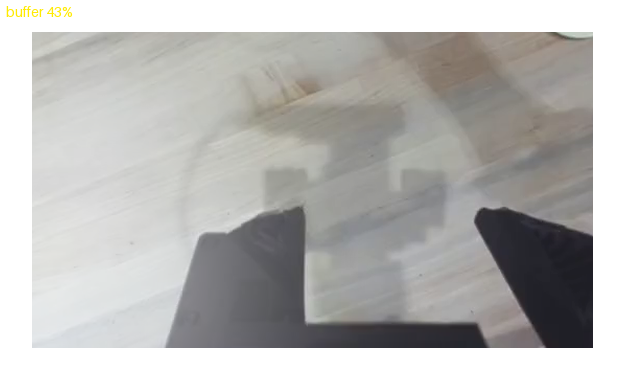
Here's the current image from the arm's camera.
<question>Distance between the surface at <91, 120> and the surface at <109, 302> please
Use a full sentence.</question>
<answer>The distance separating the surface at <91, 120> and the surface at <109, 302> is roughly 0.20 meters.</answer>
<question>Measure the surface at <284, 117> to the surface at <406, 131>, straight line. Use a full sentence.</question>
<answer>The surface at <406, 131> lies at a distance from the surface at <284, 117> of about 0.13 meters.</answer>
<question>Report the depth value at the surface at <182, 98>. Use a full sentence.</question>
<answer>The distance from the camera to the surface at <182, 98> comes out to 0.39 meters.</answer>
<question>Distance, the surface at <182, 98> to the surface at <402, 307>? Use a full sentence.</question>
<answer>Between the surface at <182, 98> and the surface at <402, 307>, the distance is 0.33 meters.</answer>
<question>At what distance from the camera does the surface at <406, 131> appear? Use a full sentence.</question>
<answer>Measured from the camera, the surface at <406, 131> is 0.40 meters away.</answer>
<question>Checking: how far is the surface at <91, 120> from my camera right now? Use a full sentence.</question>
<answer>The surface at <91, 120> lies at roughly 0.39 meters from the camera.</answer>
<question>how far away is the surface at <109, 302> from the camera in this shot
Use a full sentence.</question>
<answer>From the lens, the surface at <109, 302> is about 0.42 meters away.</answer>
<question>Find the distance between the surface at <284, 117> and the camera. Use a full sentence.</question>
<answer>Relative to the camera, the surface at <284, 117> sits at a depth of 0.40 meters.</answer>
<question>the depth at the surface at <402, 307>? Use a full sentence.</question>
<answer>From where the picture was taken, the surface at <402, 307> is about 0.42 meters away.</answer>
